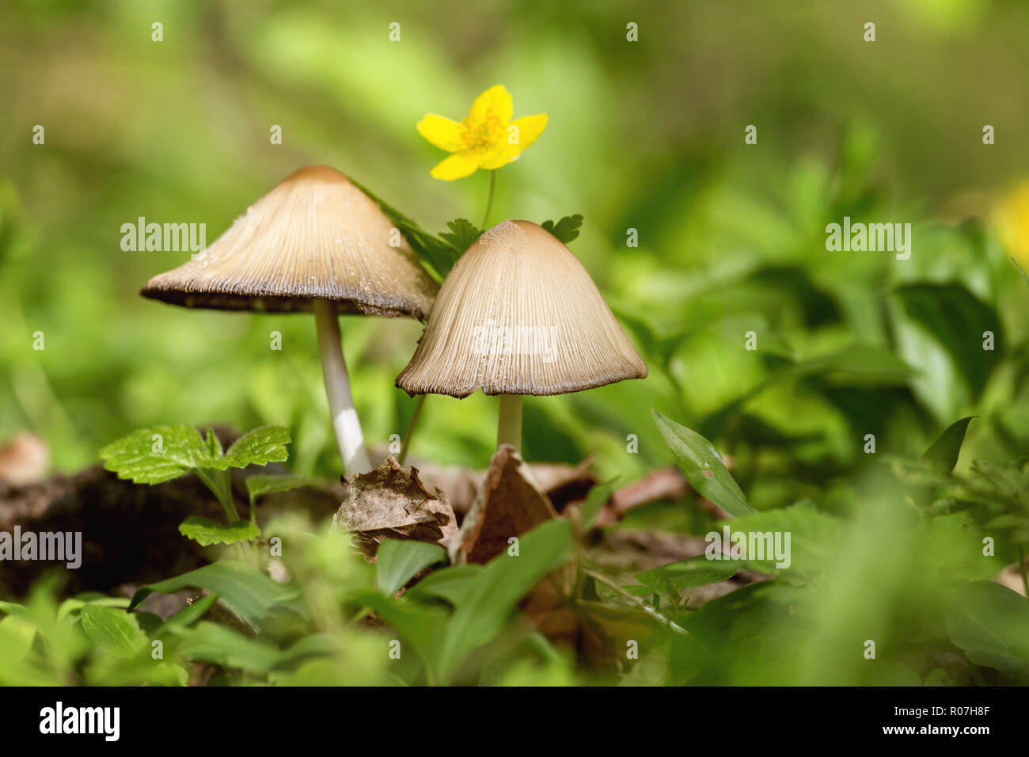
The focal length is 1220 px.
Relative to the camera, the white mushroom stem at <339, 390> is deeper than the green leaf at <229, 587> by 4.4 cm.
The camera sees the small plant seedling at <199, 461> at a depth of 17.9 cm.
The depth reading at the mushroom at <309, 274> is 18.4 cm.
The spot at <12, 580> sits 21.5 cm from the camera.
